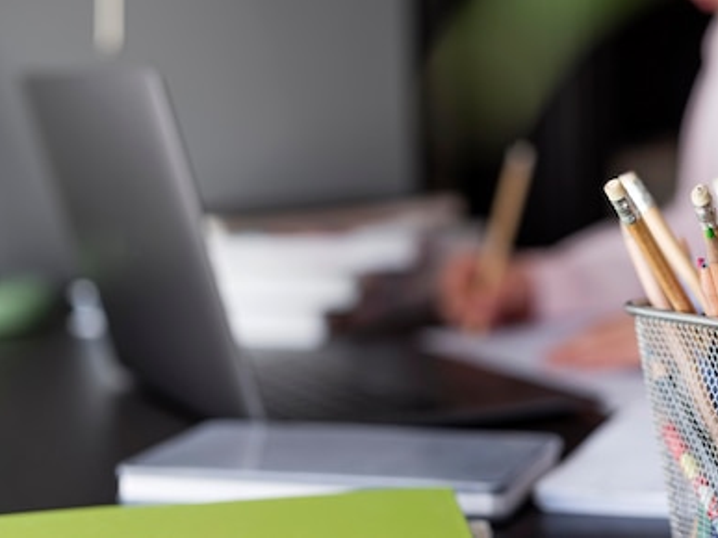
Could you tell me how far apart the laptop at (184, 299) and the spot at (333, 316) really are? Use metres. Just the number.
0.29
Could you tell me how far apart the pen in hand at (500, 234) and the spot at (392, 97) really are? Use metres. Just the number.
0.35
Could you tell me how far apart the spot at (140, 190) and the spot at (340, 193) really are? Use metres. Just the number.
0.67
